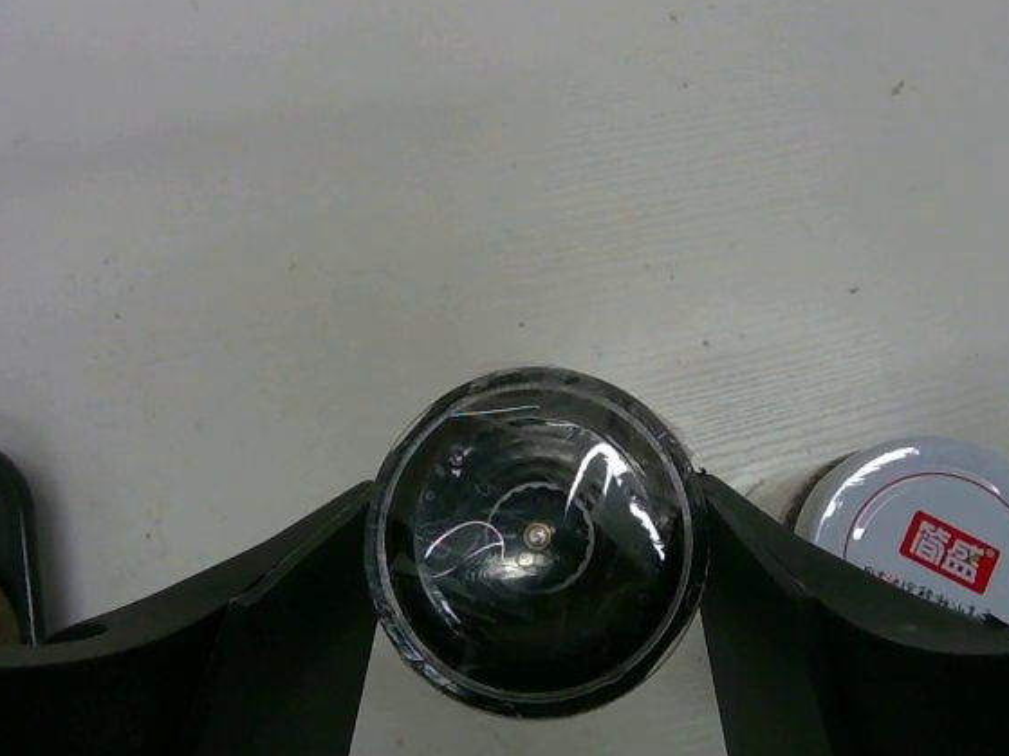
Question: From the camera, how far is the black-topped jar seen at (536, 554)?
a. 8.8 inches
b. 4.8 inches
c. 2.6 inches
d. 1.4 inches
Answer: b

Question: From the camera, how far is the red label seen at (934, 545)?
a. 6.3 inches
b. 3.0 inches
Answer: a

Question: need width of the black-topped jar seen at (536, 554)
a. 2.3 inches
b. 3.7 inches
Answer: a

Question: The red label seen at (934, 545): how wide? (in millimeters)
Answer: 11 millimeters.

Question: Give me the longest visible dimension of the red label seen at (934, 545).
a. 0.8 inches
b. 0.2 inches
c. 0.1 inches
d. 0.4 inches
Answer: a

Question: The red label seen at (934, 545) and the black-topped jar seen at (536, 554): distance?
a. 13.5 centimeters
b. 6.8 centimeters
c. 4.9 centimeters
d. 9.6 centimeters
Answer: d

